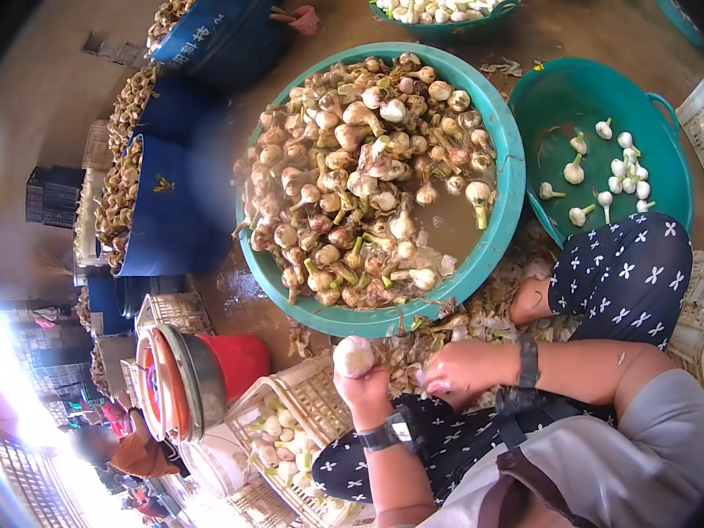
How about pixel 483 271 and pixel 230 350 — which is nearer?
pixel 483 271

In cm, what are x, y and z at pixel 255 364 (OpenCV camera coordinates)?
(-33.6, 34.7, 85.4)

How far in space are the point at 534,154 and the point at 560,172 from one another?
8.7cm

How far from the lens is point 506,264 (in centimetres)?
56.8

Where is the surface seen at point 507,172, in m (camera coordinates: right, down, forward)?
(0.296, -0.176, 0.436)

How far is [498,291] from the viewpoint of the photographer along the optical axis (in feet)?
1.739

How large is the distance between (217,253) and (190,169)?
1.654ft

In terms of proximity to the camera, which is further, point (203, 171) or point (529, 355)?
point (203, 171)

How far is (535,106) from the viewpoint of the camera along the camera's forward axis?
1.577ft

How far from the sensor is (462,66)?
45.3cm

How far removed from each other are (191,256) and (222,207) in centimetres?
33.2

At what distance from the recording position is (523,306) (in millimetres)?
481

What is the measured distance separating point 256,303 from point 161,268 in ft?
1.575

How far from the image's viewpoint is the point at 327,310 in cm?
65.5

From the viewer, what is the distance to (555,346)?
10.34 inches

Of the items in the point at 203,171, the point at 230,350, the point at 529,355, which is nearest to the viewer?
the point at 529,355

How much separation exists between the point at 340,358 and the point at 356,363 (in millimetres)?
24

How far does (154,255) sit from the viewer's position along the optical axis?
92.0 centimetres

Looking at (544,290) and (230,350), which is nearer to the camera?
(544,290)

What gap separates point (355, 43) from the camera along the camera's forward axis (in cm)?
83.1

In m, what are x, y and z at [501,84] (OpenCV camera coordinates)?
(0.455, -0.554, 0.599)

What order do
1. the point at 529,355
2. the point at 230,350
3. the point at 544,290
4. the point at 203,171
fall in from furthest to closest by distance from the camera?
the point at 203,171, the point at 230,350, the point at 544,290, the point at 529,355

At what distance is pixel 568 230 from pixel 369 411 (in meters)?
0.628
